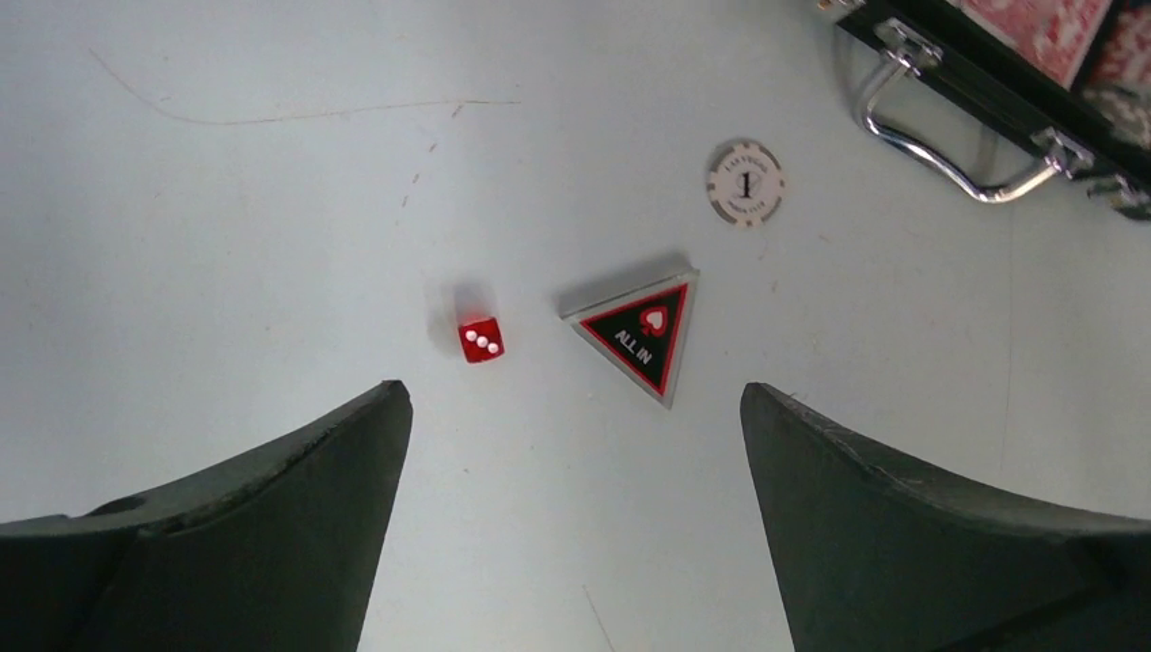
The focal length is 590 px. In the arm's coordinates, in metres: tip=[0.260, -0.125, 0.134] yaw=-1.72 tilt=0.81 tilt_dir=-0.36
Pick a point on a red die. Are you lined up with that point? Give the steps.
Red die: at (481, 340)
Going straight down, the gripper lands at: (515, 338)
Gap right in the picture ~ -0.017 m
Gap up in the picture ~ 0.001 m
Picture right, in the arm's axes = (cos(yaw), sin(yaw)) = (cos(-1.72), sin(-1.72)) = (-0.149, -0.989)
Picture up, in the arm's axes = (-sin(yaw), cos(yaw)) = (0.989, -0.149)
Move = gap right * picture right + gap up * picture up = -0.017 * (-0.149, -0.989) + 0.001 * (0.989, -0.149) = (0.004, 0.017) m
New position = tip + move = (0.260, -0.125) + (0.004, 0.017) = (0.264, -0.108) m
Length of the move = sqrt(0.004**2 + 0.017**2) = 0.017 m
Lined up (within 0.02 m)? 0.017 < 0.02, so yes
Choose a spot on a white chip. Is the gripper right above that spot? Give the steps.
White chip: at (745, 173)
Going straight down, the gripper lands at: (515, 338)
Gap right in the picture ~ 0.114 m
Gap up in the picture ~ 0.079 m
Picture right, in the arm's axes = (cos(yaw), sin(yaw)) = (cos(-1.72), sin(-1.72)) = (-0.149, -0.989)
Picture up, in the arm's axes = (-sin(yaw), cos(yaw)) = (0.989, -0.149)
Move = gap right * picture right + gap up * picture up = 0.114 * (-0.149, -0.989) + 0.079 * (0.989, -0.149) = (0.061, -0.125) m
New position = tip + move = (0.260, -0.125) + (0.061, -0.125) = (0.321, -0.250) m
Length of the move = sqrt(0.061**2 + (-0.125)**2) = 0.139 m
Lined up (within 0.02 m)? 0.139 >= 0.02, so no
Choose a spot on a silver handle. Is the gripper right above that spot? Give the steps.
Silver handle: at (912, 55)
Going straight down, the gripper lands at: (515, 338)
Gap right in the picture ~ 0.181 m
Gap up in the picture ~ 0.130 m
Picture right, in the arm's axes = (cos(yaw), sin(yaw)) = (cos(-1.72), sin(-1.72)) = (-0.149, -0.989)
Picture up, in the arm's axes = (-sin(yaw), cos(yaw)) = (0.989, -0.149)
Move = gap right * picture right + gap up * picture up = 0.181 * (-0.149, -0.989) + 0.130 * (0.989, -0.149) = (0.102, -0.198) m
New position = tip + move = (0.260, -0.125) + (0.102, -0.198) = (0.362, -0.323) m
Length of the move = sqrt(0.102**2 + (-0.198)**2) = 0.223 m
Lined up (within 0.02 m)? 0.223 >= 0.02, so no
